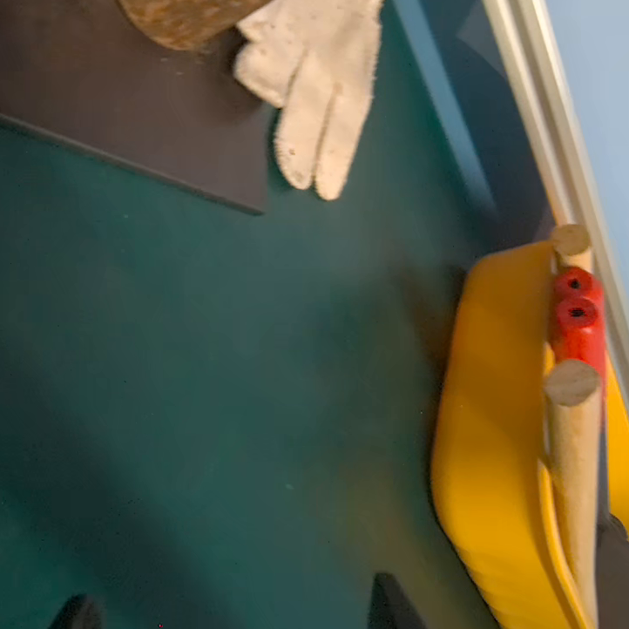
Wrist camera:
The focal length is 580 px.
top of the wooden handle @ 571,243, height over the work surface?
Its top is 88 mm up.
